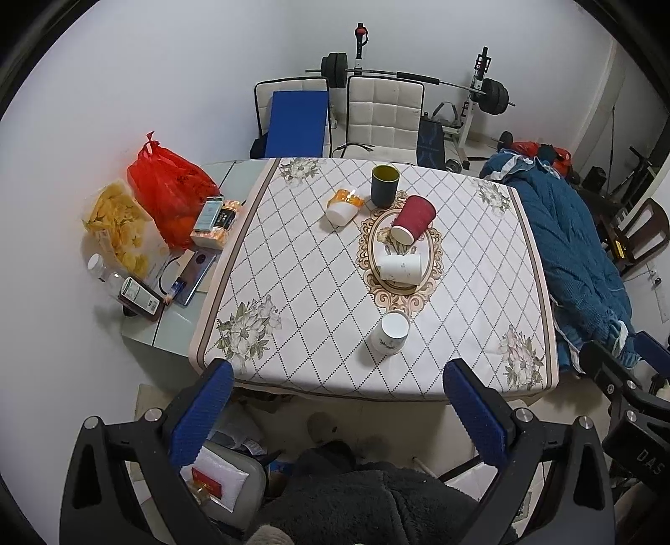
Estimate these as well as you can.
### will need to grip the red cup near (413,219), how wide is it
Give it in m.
Around 0.078m.

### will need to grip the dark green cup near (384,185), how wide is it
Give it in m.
Around 0.065m.

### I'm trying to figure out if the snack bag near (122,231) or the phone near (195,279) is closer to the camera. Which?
The snack bag.

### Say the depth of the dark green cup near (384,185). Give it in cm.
Around 60.6cm.

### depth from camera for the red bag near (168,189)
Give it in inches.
Around 21.5in.

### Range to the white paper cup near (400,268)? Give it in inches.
Around 20.9in.

